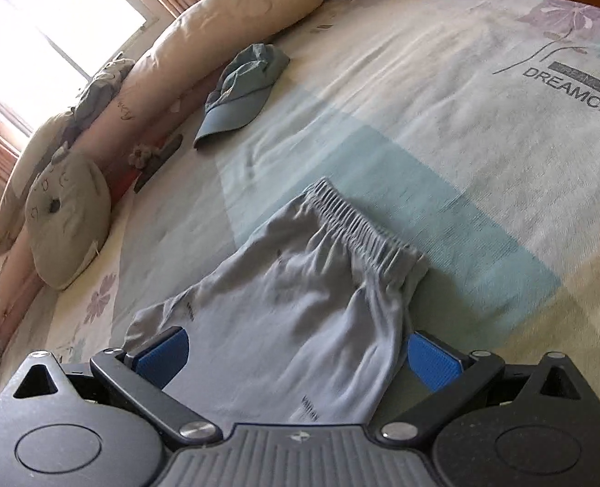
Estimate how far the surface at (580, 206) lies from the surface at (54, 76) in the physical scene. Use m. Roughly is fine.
2.98 m.
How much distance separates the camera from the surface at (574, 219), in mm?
142 mm.
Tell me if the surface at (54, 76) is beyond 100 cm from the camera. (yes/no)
Yes.
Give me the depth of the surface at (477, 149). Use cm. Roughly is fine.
21 cm.
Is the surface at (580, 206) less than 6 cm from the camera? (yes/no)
No.
